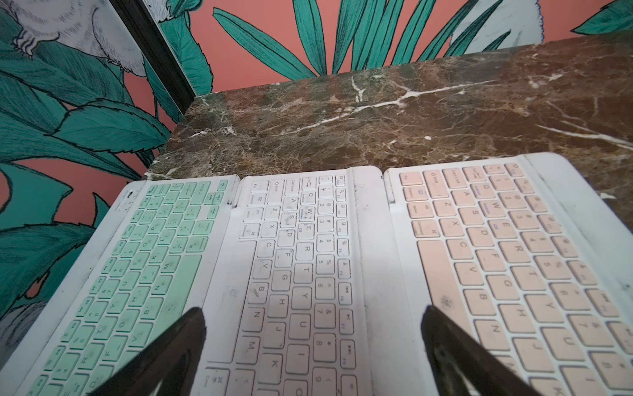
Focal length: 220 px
Right now, the keypad at (301, 261) is 8.2 centimeters from the gripper tips.
